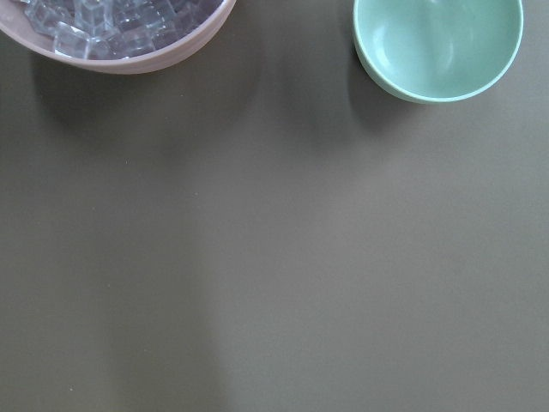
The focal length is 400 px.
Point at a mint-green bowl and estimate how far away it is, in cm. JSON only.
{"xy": [437, 51], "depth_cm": 35.6}
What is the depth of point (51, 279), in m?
0.34
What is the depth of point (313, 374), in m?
0.35
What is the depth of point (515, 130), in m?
0.37
